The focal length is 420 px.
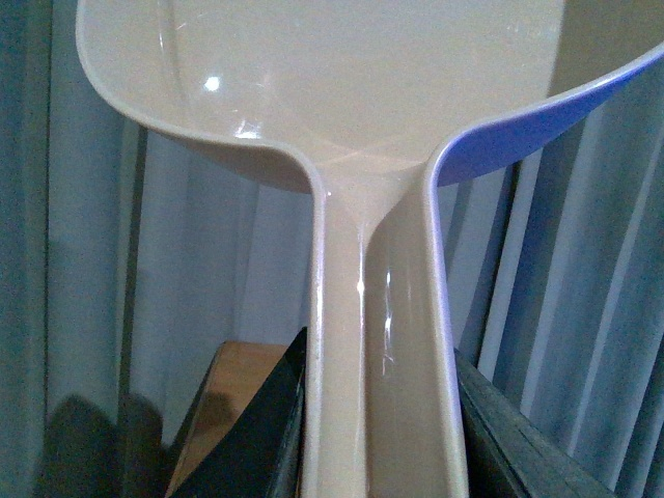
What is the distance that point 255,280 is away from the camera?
0.763 m

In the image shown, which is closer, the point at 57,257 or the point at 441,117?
the point at 441,117

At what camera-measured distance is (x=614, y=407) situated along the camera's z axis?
2.757 feet

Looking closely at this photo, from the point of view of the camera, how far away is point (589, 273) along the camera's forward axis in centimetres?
77.9

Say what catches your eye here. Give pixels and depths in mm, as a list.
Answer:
- dustpan [342, 73]: 182 mm

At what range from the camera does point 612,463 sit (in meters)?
0.850

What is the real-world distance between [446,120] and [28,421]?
86.1cm

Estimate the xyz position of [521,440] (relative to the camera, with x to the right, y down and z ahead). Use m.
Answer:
(0.031, 0.030, 0.067)

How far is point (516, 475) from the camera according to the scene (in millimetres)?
62

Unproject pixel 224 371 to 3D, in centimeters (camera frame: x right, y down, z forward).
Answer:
(-17.8, 19.5, 68.9)

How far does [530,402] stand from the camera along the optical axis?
83.0 centimetres

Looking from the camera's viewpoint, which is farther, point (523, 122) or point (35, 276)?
point (35, 276)

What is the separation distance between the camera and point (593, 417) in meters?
0.857

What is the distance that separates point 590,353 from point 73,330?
3.067 feet

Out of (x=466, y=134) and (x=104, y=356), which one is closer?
(x=466, y=134)

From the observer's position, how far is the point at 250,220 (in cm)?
73.9

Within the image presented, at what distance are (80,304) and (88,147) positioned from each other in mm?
243

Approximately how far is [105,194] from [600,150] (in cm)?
83.4
